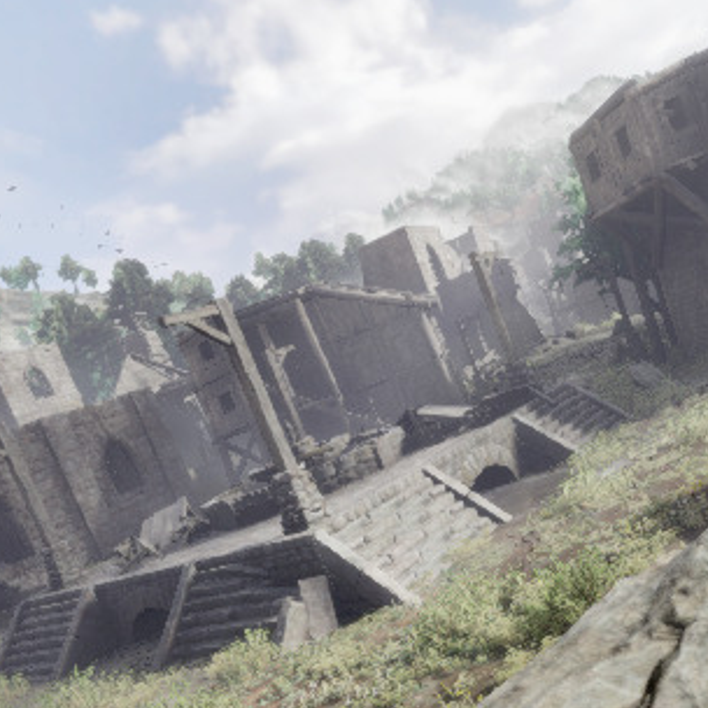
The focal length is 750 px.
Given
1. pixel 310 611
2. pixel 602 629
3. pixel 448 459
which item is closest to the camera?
pixel 602 629

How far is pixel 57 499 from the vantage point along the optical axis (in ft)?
125

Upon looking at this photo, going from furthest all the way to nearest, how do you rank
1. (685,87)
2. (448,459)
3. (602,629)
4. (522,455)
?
1. (685,87)
2. (522,455)
3. (448,459)
4. (602,629)

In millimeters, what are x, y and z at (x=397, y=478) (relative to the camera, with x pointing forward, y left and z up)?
(17045, -1048, -2933)

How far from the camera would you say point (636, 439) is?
1816cm

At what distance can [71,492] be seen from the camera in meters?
38.5

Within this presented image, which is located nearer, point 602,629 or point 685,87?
point 602,629

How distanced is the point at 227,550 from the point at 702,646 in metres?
13.1

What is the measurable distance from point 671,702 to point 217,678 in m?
11.0

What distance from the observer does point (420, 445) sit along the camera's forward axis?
21595 mm

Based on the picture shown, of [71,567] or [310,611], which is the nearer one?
[310,611]

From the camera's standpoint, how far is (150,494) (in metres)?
41.3

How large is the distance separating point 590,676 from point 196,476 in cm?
4808

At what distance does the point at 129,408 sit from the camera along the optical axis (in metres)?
42.2

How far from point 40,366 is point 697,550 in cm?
6779

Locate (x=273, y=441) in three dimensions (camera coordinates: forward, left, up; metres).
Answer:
(14.95, 1.49, -1.79)

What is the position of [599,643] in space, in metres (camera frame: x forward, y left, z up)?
(4.19, -1.49, -1.76)

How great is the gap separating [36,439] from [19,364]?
95.6 feet

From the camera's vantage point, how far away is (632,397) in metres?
24.2

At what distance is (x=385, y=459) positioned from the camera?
65.4 feet

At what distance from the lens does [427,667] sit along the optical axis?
930 centimetres

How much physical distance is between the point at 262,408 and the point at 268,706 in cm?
597

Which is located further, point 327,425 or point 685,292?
point 327,425
